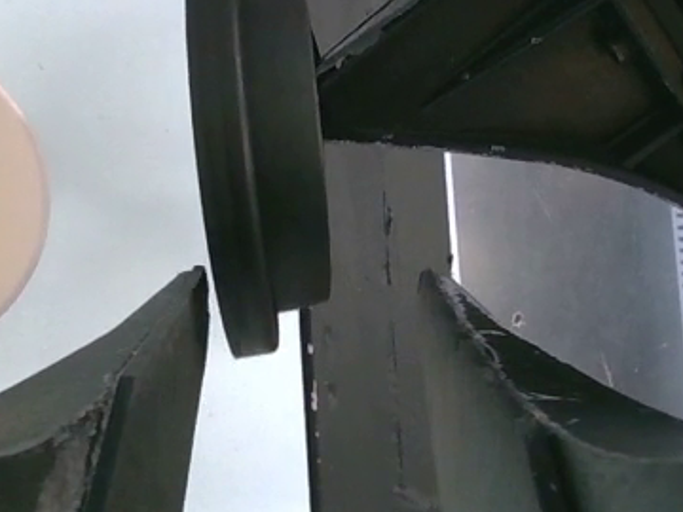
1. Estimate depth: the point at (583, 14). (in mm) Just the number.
159
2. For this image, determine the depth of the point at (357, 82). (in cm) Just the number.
17.5
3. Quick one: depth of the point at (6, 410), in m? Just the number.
0.082
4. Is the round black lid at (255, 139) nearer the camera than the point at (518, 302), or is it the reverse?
round black lid at (255, 139)
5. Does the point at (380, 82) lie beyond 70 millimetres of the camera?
Yes.
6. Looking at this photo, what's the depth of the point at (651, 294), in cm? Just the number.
66.9
